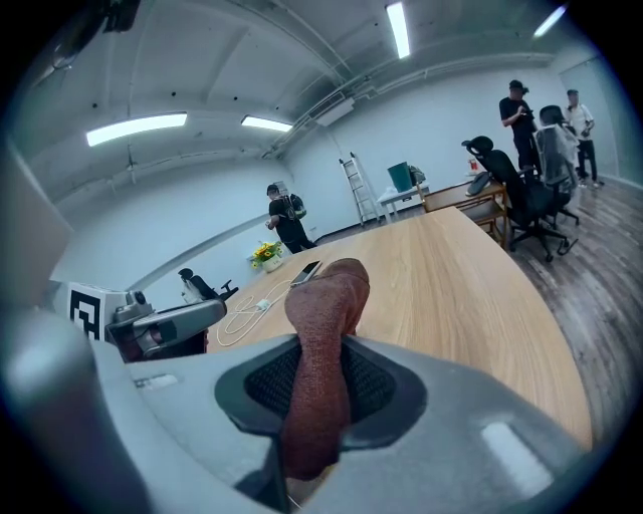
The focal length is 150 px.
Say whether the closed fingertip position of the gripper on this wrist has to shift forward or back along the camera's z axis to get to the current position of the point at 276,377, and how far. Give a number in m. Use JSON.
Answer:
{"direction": "back", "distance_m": 0.040}

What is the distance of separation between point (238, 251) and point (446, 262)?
3292mm

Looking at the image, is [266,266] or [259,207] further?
[259,207]

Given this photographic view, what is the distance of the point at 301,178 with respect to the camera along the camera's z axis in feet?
14.12

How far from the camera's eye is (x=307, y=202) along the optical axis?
4.60 m

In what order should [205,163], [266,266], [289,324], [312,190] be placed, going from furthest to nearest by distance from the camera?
[312,190] → [205,163] → [266,266] → [289,324]

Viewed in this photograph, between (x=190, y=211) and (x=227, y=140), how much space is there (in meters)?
1.74

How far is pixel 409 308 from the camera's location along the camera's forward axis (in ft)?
0.76

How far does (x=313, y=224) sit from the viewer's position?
4875 millimetres

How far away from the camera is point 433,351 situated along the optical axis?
14.9 centimetres

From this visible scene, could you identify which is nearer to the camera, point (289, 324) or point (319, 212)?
point (289, 324)

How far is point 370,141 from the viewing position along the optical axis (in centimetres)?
302.5

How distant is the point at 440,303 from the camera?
0.20 meters

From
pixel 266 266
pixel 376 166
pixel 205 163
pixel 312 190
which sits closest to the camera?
pixel 266 266

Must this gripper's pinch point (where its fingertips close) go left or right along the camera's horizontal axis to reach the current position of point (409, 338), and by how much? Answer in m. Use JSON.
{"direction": "right", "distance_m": 0.130}

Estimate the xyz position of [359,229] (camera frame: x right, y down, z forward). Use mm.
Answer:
(940, -744, 3870)

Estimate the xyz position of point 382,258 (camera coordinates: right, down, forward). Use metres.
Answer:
(0.175, 0.002, 0.432)

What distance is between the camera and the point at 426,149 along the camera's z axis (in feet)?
8.28

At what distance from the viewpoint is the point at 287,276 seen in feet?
2.28

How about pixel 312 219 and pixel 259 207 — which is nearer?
pixel 259 207

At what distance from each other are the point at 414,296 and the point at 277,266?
0.83 meters

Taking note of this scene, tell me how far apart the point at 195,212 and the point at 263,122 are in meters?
2.03

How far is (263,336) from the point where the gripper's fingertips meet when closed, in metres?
0.32

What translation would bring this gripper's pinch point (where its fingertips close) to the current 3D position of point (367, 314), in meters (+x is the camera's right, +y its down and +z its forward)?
(0.089, 0.054, 0.162)

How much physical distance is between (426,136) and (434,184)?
1096 millimetres

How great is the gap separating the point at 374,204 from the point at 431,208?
2.91m

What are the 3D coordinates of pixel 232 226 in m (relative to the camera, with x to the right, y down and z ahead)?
(-1.865, -0.649, 2.825)
